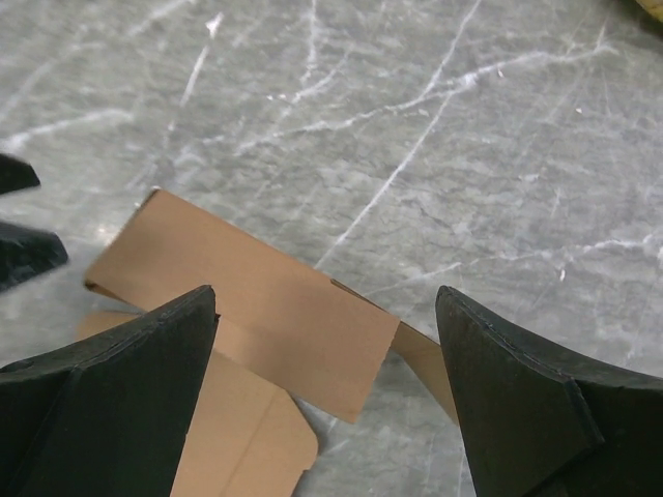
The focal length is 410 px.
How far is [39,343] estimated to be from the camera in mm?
288

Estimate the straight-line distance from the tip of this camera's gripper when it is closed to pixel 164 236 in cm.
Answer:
10.2

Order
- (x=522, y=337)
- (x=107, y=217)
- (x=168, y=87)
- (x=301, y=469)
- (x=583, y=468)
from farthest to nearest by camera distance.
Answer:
(x=168, y=87) > (x=107, y=217) > (x=301, y=469) > (x=522, y=337) > (x=583, y=468)

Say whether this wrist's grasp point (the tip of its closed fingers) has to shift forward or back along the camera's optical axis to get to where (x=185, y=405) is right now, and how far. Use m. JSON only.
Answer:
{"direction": "back", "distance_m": 0.029}

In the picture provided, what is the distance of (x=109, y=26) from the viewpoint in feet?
1.169

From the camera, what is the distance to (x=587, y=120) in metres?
0.357

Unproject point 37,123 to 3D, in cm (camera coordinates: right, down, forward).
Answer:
(-24.7, -10.0, 33.0)

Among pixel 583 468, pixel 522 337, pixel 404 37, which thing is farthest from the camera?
pixel 404 37

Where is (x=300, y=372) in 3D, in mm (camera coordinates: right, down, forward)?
(-17, 57, 185)

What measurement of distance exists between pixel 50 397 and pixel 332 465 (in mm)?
251

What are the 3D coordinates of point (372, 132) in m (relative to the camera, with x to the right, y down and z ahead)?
(0.028, -0.096, 0.343)

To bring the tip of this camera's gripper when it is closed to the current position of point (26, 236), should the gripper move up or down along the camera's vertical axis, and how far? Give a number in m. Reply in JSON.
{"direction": "up", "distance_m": 0.022}

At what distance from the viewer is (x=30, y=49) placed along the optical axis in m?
0.347

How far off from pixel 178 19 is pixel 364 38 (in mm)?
167

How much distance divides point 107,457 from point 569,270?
334 mm

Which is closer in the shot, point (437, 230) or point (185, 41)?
point (437, 230)

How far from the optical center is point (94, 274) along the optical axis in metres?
0.190

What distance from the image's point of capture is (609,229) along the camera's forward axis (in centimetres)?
33.2

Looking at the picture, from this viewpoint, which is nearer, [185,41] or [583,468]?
[583,468]

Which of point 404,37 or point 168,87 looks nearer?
point 168,87

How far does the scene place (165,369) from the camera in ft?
0.349

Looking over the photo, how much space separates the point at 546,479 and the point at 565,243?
297mm

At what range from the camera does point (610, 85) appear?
1.206ft

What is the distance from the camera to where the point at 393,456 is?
282 millimetres

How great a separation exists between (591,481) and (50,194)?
1.230 feet

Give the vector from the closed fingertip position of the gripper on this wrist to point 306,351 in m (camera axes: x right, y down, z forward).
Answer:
(-0.010, 0.030, 0.040)

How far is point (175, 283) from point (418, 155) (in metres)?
0.225
